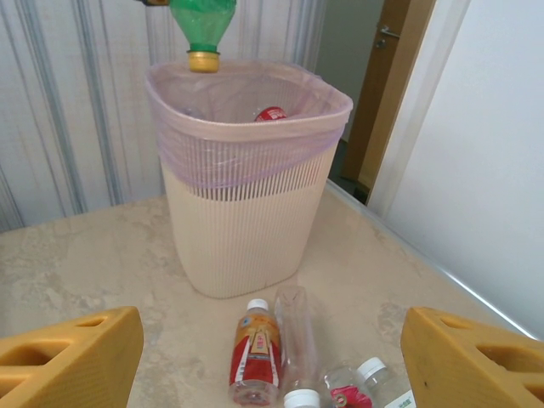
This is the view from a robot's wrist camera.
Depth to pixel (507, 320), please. 0.555 meters
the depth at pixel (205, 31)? 0.315 meters
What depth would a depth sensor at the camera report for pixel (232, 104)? 0.569 meters
